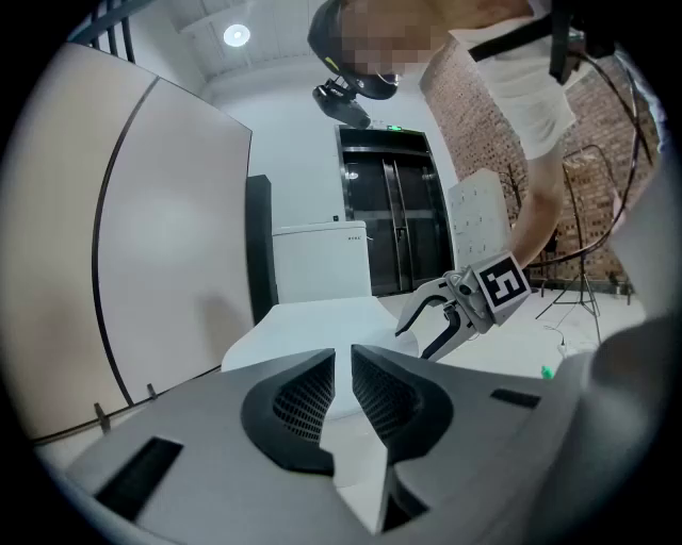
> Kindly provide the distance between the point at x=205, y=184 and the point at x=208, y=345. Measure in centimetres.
94.6 cm
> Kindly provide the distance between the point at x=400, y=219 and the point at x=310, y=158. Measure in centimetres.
190.6 cm
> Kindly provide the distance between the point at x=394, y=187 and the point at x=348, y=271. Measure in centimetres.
276.0 cm
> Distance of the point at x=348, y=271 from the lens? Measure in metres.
0.576 m
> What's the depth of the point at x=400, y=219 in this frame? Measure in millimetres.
2706 mm
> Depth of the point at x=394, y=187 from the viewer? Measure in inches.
106.5 in
